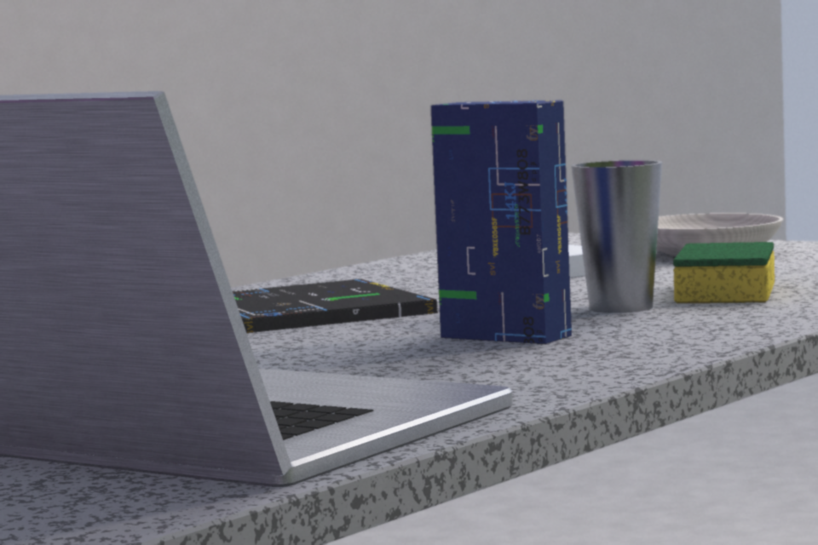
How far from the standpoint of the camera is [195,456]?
1040mm

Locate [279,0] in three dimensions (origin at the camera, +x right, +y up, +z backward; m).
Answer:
(-0.347, 0.728, -5.384)

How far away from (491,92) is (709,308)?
4432 mm

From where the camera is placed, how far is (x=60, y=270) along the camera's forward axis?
1.018 m

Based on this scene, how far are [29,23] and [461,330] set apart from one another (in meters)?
3.575

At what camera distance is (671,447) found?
4.478 m

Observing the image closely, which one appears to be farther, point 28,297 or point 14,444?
point 14,444

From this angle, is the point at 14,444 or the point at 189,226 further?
the point at 14,444

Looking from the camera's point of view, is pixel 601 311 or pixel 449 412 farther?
pixel 601 311

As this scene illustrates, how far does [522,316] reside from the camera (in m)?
1.436

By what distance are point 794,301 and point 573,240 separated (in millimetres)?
526

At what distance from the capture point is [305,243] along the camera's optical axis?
5.497 metres

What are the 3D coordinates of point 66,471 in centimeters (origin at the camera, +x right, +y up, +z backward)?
(-18.4, -10.7, -108.0)

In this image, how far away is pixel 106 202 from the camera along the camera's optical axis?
3.198ft

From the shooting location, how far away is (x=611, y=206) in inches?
60.91

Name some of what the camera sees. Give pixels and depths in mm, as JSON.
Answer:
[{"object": "cup", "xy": [619, 232], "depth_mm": 1550}, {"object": "laptop", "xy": [159, 318], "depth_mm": 999}]

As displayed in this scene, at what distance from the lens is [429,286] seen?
1.773 metres

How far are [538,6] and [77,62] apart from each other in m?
1.673
